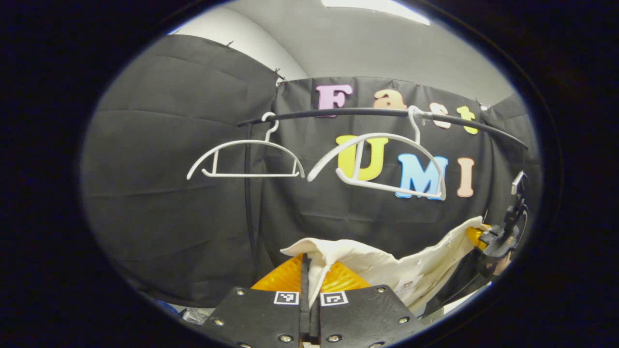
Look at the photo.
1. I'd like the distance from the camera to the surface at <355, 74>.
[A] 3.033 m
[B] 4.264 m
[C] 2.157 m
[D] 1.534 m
C
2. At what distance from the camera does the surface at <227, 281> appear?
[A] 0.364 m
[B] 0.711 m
B
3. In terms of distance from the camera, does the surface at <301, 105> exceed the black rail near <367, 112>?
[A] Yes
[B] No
A
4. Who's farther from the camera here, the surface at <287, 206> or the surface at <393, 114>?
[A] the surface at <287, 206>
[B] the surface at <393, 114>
A
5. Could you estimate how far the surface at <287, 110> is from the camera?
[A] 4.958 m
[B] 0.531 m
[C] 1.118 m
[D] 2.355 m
C
